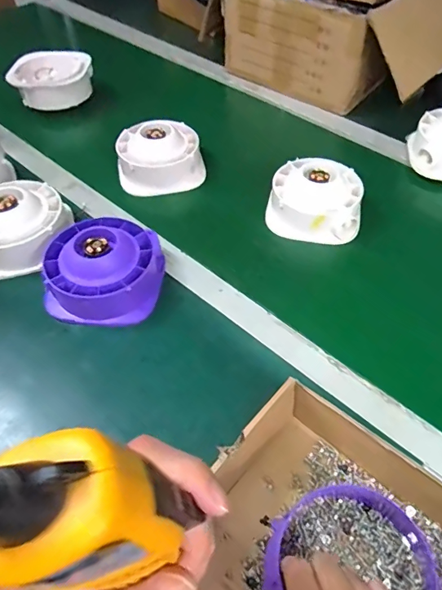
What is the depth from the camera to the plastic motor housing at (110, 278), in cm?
52.5
